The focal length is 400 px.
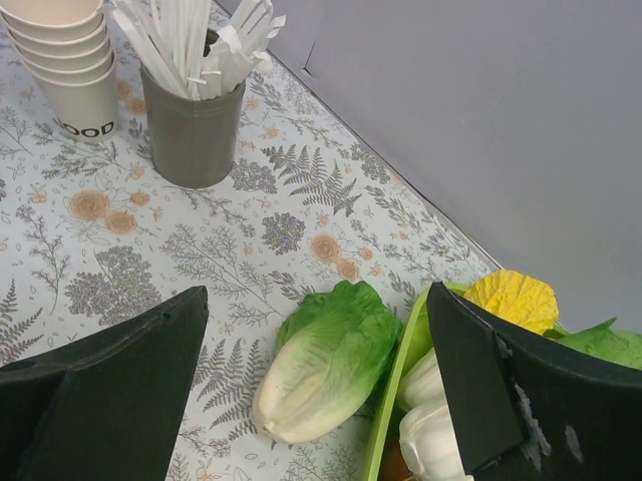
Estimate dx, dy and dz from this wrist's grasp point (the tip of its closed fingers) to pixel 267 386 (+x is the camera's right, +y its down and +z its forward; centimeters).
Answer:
(-4.9, 11.2, 21.4)

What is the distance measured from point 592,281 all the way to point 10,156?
0.746 m

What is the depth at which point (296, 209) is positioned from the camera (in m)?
0.536

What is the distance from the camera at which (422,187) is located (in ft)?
2.059

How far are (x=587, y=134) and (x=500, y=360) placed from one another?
450mm

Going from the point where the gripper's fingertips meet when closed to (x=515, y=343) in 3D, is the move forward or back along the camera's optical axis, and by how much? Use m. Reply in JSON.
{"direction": "back", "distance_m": 0.060}

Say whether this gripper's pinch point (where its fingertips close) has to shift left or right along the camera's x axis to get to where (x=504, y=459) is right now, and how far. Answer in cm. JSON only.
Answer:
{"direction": "right", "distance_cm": 4.3}

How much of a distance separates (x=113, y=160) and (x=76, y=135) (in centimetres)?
4.9

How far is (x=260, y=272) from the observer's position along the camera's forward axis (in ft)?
1.588

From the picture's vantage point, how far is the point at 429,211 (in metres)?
0.605

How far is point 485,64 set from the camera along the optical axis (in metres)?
0.460

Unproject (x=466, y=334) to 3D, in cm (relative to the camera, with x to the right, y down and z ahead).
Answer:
(4.1, 2.5, 11.1)

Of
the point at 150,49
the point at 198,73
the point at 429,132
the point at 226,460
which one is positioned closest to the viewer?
the point at 150,49

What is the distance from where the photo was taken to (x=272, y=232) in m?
0.511

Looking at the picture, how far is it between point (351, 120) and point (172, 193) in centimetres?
31.2

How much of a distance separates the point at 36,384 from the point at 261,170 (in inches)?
19.75

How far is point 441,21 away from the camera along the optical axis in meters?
0.465

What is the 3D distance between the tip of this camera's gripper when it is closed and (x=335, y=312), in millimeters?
266

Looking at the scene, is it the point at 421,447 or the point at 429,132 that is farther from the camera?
the point at 429,132

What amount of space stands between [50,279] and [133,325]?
0.390 metres

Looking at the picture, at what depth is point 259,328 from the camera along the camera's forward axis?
0.455 metres

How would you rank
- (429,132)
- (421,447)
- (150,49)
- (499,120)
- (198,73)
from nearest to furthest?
(421,447) < (150,49) < (198,73) < (499,120) < (429,132)

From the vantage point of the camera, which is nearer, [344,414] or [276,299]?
[344,414]

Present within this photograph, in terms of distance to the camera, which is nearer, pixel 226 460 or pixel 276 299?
pixel 226 460

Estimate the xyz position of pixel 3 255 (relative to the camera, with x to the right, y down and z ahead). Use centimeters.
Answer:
(-33.3, 1.1, 40.8)

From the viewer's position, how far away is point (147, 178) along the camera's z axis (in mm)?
491

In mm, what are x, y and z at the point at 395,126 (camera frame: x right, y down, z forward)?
(112, -179, 595)
